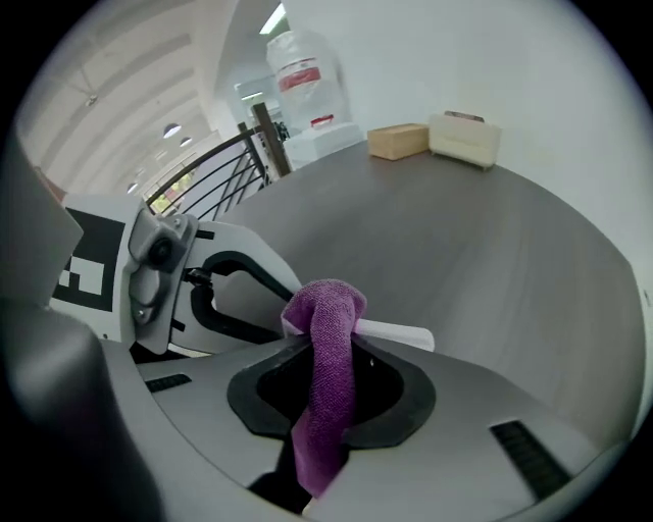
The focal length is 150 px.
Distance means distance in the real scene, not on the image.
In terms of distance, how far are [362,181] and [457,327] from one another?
347 millimetres

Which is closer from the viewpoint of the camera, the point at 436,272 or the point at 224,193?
the point at 436,272

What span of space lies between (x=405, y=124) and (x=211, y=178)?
8.642ft

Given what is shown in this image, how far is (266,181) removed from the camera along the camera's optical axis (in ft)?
7.078

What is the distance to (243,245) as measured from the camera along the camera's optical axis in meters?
0.106

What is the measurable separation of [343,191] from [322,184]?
3.34 inches

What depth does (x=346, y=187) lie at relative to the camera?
0.350 m

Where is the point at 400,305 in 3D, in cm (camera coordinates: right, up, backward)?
(7.6, -5.3, -15.8)

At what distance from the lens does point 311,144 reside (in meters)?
0.534

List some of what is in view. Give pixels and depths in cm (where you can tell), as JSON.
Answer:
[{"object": "remote", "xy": [393, 332]}, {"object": "cloth", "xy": [328, 357], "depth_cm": 7.8}]

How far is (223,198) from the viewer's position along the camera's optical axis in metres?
2.115

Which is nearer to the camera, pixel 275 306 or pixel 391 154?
pixel 275 306

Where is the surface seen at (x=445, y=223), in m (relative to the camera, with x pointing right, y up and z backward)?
(0.183, 0.055, -0.214)

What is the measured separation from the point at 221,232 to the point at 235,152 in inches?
105.49

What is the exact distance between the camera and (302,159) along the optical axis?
0.646 m

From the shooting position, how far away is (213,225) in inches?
3.90

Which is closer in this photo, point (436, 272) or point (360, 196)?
point (436, 272)

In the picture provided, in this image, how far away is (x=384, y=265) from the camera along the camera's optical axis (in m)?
0.195
